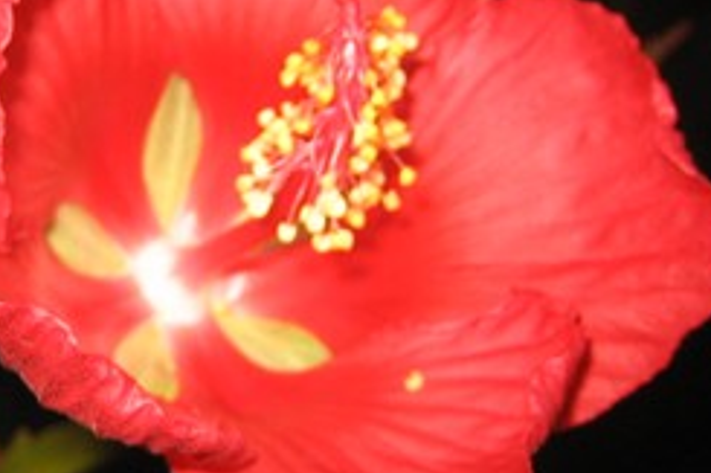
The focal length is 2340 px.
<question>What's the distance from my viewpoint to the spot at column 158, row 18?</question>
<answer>39.6 cm.</answer>
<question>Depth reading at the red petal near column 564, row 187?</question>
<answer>39.2 cm.</answer>
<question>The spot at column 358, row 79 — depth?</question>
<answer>38.4 cm.</answer>
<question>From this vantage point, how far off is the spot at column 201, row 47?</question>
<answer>40.7 cm.</answer>
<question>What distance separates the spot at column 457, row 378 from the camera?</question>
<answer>37.7 cm.</answer>
